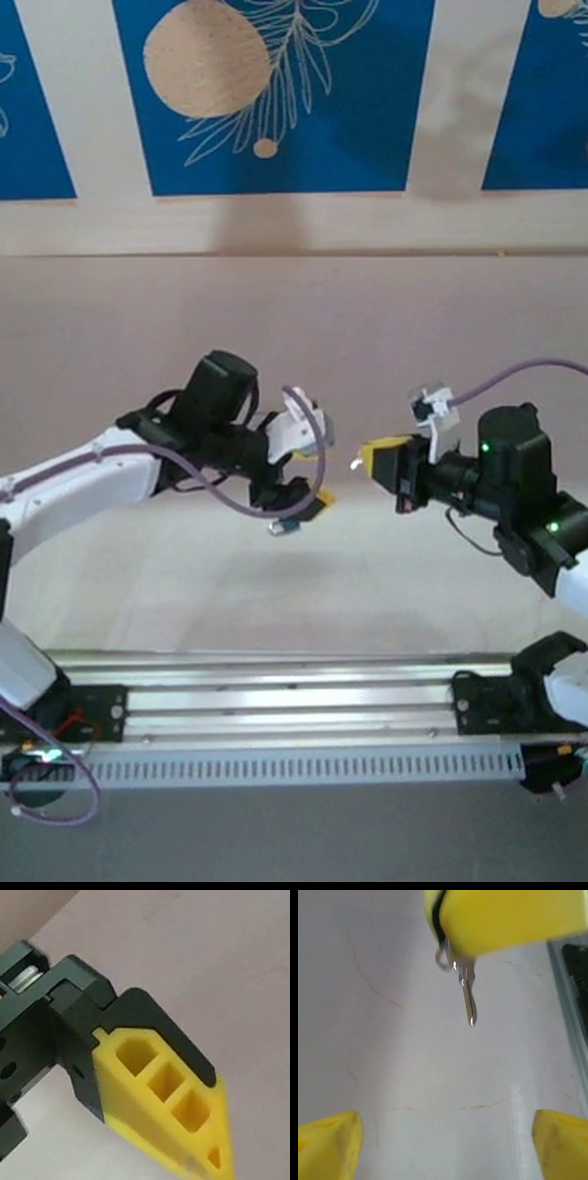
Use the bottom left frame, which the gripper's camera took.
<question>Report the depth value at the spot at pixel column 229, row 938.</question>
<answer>52 cm</answer>
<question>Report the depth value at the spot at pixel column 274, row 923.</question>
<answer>50 cm</answer>
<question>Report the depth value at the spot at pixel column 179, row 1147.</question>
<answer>16 cm</answer>
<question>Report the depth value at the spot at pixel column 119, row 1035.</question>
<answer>16 cm</answer>
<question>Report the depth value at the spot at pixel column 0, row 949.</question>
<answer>79 cm</answer>
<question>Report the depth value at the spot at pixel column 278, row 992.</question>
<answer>44 cm</answer>
